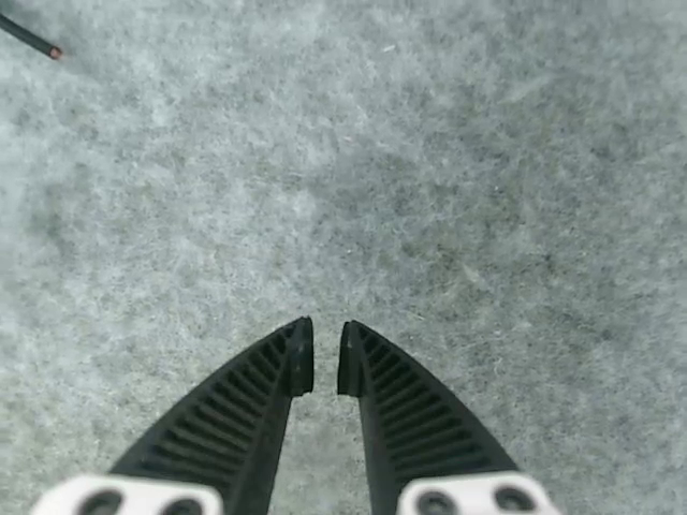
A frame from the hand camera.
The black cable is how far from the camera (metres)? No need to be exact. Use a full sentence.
The z-distance from the camera to the black cable is 0.13 metres.
